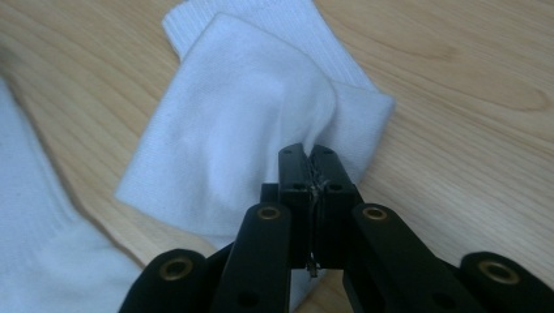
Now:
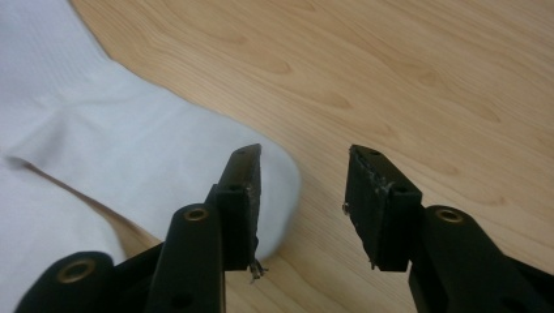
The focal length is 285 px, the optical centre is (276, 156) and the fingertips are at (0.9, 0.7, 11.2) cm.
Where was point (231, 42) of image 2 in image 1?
[433, 58]
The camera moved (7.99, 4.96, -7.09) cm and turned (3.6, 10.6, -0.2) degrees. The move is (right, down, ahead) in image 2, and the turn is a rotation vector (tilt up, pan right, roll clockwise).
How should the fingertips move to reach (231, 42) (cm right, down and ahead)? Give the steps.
In image 1: (433, 58)
Lens distortion: small
With the camera's turn undone = (433, 58) rotated by (-3.6, -10.6, 0.2) degrees = (368, 85)
Parallax in x = 368 - 231 = 137 px
Pixels from centre = 368 - 276 = 92 px
Depth = (focal length · move right - pixels from centre · move ahead) / parallax = (285 · 7.99 - 92 · (-7.09)) / 137 = (2277.15 - (-652.28)) / 137 = 2929.43 / 137 = 21.4 cm
Right of the camera = (x - centre x) · depth / focal length = (231 - 276) · 21.4 / 285 = -3.4 cm
Down from the camera = (y - centre y) · depth / focal length = (42 - 156) · 21.4 / 285 = -8.6 cm
From the fingertips = (right, down, depth) - fingertips = (-3.4, -8.6, 21.4) - (0.9, 0.7, 11.2) = (-4.3, -9.3, 10.2) cm
If I closed now, would that point be between the fingertips? no
